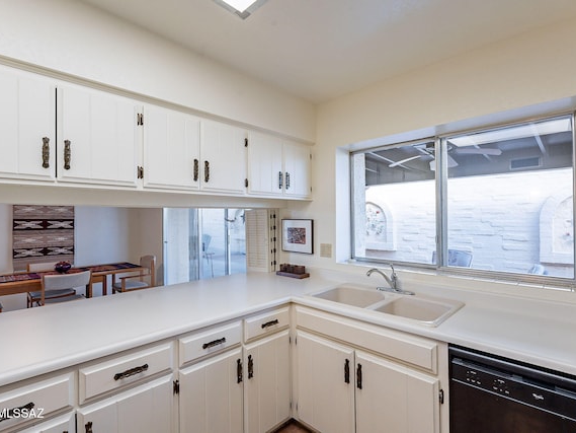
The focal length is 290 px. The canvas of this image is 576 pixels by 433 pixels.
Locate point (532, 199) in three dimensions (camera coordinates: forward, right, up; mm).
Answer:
(1803, 1486, 105)

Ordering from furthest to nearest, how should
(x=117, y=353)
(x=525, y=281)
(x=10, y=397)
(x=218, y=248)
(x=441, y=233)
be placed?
1. (x=218, y=248)
2. (x=441, y=233)
3. (x=525, y=281)
4. (x=117, y=353)
5. (x=10, y=397)

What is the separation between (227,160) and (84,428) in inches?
60.7

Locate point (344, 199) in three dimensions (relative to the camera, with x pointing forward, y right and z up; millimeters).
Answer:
(2573, 498, 153)

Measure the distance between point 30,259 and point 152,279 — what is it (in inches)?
66.2

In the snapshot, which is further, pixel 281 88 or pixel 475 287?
pixel 281 88

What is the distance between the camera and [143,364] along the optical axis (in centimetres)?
128

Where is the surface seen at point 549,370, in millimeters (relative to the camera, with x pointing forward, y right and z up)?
(1144, 1003, -592)

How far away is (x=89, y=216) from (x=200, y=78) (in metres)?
2.37

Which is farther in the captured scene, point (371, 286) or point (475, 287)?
point (371, 286)

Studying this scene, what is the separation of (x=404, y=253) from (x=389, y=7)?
1650 mm

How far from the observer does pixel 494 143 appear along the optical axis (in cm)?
195

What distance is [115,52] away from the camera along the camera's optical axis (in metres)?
1.47

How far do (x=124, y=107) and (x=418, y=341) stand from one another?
192 centimetres

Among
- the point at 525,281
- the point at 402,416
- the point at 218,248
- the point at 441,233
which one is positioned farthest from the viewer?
the point at 218,248

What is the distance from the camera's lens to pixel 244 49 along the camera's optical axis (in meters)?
1.76

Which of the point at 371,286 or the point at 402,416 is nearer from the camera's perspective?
the point at 402,416

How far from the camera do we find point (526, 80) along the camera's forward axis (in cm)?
163

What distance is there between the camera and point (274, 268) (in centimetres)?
282

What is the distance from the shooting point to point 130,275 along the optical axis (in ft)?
11.2

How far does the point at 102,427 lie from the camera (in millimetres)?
1171

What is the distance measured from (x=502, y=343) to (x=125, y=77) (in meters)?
2.20

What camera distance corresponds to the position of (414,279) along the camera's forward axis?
207 cm
